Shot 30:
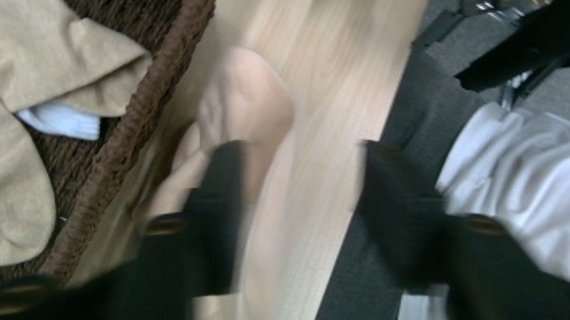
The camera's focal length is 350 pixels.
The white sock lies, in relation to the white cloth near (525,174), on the left side of it in the image.
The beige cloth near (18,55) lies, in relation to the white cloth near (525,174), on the left side of it in the image.
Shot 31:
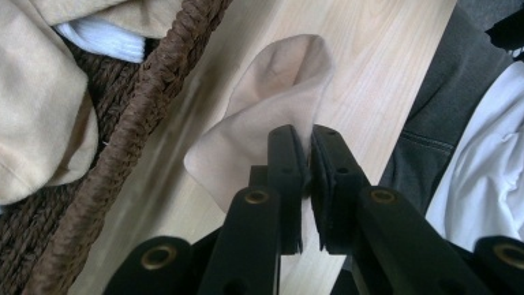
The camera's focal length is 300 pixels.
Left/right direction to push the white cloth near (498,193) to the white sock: left.
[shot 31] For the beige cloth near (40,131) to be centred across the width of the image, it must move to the right.
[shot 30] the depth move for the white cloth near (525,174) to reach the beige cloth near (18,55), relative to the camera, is closer
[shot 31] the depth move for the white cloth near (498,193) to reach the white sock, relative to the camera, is closer
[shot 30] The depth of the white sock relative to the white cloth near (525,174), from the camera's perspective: closer.
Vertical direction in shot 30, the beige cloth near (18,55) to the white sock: down.
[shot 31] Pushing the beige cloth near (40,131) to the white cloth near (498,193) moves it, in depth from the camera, farther
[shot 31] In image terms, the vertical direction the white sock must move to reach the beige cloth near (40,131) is down.
